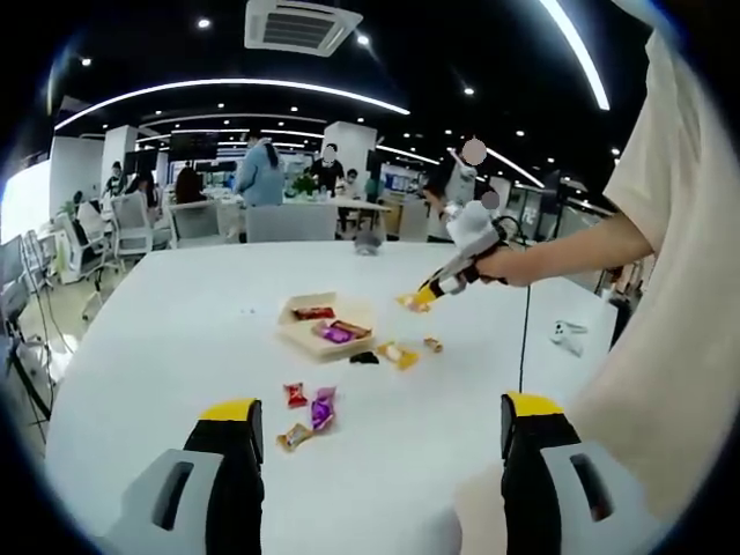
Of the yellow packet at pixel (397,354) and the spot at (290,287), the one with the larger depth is the spot at (290,287).
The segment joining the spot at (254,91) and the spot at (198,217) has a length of 4.042 metres.
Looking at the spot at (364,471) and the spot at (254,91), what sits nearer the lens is the spot at (364,471).
